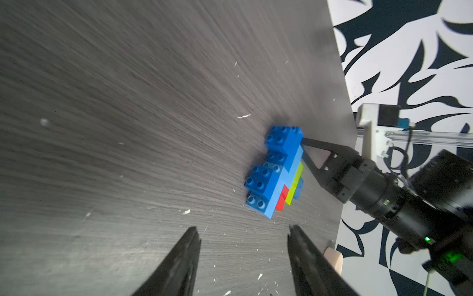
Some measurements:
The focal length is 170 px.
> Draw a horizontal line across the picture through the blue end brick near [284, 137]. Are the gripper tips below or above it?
In the picture, the gripper tips are below the blue end brick near [284, 137].
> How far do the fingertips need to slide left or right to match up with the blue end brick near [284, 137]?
For the blue end brick near [284, 137]: 2.4in right.
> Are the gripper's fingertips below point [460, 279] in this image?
No.
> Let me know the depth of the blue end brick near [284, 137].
It's roughly 8.9in from the lens.
